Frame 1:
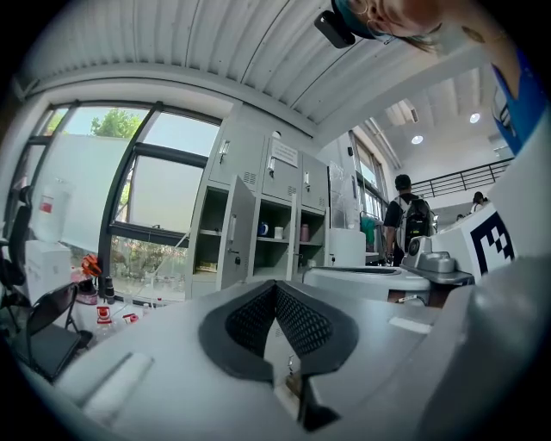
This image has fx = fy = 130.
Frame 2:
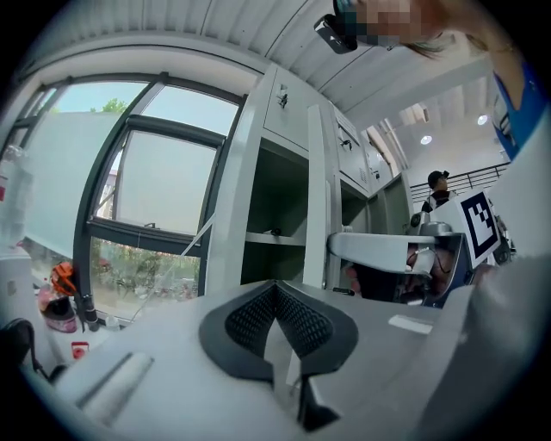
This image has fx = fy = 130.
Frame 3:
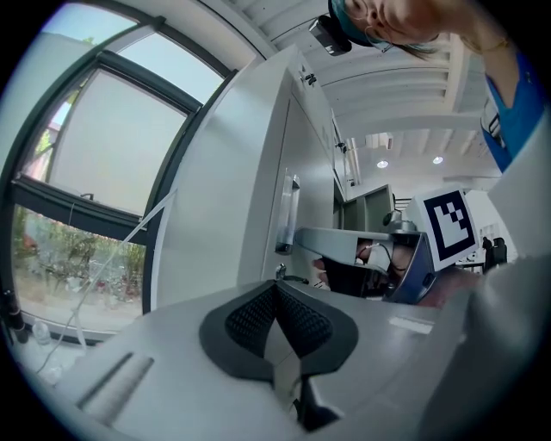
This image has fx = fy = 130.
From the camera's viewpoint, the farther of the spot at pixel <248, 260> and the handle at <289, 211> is the handle at <289, 211>.
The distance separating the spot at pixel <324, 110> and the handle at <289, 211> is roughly 488mm.
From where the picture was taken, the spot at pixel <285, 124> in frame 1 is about 1563mm away.
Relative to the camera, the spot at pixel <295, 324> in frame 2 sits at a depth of 77mm.
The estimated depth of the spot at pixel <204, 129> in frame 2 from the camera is 857mm.
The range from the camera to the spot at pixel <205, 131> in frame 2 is 858mm.
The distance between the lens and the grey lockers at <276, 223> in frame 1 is 1009mm.
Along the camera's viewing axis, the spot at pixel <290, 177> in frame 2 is 458mm out.
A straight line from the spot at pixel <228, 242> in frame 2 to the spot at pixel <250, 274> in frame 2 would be 503mm long.
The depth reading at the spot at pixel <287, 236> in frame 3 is 162mm.
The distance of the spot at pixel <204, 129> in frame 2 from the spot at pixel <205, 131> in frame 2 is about 22mm.
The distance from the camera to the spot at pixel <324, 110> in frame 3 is 390mm.
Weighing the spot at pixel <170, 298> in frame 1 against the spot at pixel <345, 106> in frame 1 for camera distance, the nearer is the spot at pixel <170, 298> in frame 1.
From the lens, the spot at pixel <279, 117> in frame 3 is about 158mm away.
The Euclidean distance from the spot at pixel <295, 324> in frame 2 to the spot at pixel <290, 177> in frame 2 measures 445mm.
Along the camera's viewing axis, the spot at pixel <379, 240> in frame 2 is 95mm out.
